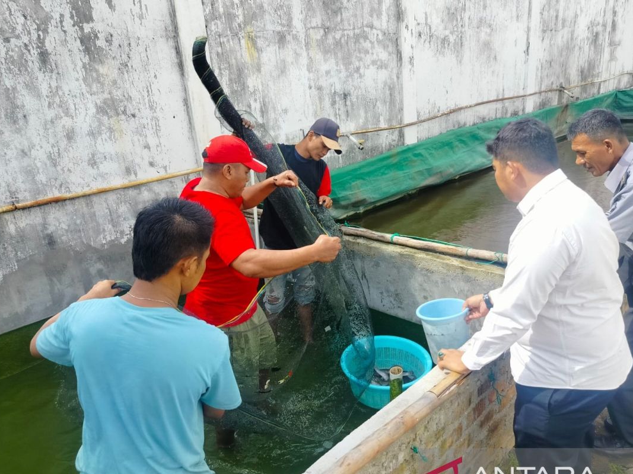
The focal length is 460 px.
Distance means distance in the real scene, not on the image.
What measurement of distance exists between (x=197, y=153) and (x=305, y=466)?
160 inches

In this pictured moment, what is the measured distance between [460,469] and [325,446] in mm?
998

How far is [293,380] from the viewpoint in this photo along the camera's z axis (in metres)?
3.13

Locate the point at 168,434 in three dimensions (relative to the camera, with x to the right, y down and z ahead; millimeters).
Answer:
(-463, 620, 1433)

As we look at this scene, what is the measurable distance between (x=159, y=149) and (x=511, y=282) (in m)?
4.68

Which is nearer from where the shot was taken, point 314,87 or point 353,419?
point 353,419

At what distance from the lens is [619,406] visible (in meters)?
2.80

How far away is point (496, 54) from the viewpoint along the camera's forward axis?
33.9ft

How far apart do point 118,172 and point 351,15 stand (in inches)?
181

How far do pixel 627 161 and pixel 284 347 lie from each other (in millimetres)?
2322

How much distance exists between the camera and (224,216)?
7.90 ft

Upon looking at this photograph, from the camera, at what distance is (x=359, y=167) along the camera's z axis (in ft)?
24.4

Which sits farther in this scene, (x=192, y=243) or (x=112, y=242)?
(x=112, y=242)

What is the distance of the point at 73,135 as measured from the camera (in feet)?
15.9

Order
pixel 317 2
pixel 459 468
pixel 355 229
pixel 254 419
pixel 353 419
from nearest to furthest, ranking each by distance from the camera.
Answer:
pixel 459 468 → pixel 254 419 → pixel 353 419 → pixel 355 229 → pixel 317 2

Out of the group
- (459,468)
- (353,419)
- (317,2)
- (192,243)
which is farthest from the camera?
(317,2)

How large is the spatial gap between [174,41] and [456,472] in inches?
207

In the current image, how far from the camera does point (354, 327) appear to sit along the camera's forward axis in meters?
3.25

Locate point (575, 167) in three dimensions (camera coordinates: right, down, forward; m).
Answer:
(5.43, -1.47, 9.75)

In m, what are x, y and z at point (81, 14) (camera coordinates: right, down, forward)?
(-2.43, -2.30, 4.71)

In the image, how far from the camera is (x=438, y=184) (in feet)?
30.1

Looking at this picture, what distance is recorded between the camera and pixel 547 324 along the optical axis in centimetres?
195

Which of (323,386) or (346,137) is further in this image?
(346,137)
